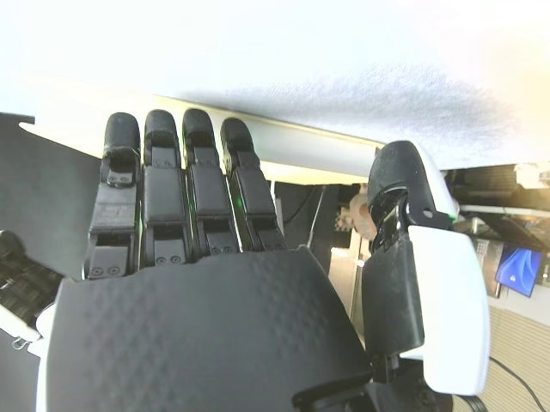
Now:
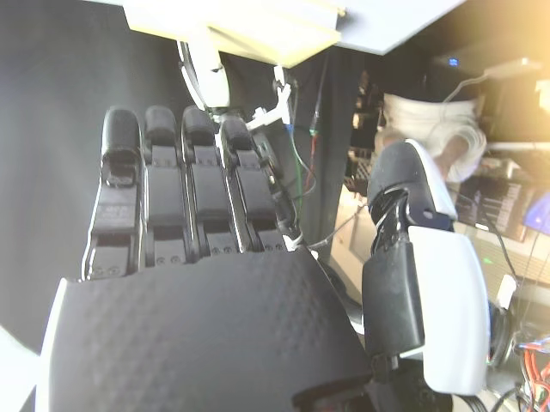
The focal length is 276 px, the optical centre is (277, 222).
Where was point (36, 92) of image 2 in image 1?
out of view
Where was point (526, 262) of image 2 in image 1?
[501, 314]
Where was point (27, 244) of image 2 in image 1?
out of view
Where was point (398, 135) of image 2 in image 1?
hidden
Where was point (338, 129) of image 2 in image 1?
[322, 212]
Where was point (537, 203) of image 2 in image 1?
[508, 261]
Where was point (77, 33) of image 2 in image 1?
[12, 141]
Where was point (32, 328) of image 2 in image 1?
out of view
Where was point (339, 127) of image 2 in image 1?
[322, 210]
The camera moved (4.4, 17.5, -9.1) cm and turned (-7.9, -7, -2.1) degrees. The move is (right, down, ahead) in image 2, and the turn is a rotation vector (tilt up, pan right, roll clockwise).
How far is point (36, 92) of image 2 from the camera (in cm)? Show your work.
Match in image 1: out of view, so can't triangulate
Depth by eye ~ 48.5 cm
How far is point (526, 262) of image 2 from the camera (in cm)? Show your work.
Match in image 1: (501, 314)
Lens distortion: too large to triangulate
Depth by eye ~ 155.2 cm
